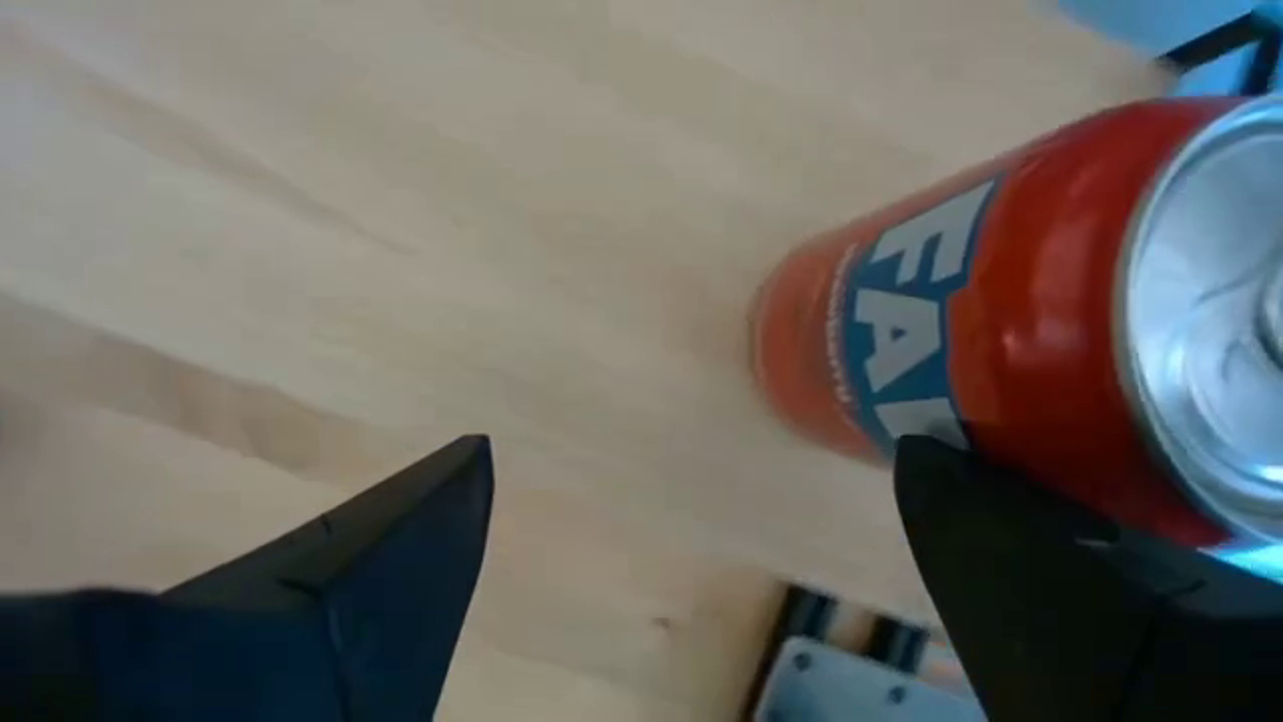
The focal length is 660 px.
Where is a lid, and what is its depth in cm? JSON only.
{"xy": [1199, 269], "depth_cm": 7.7}
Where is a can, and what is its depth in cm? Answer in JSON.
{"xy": [1035, 317], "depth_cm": 8.2}
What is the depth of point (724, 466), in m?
0.191
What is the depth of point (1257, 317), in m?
0.077
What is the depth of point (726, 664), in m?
0.343
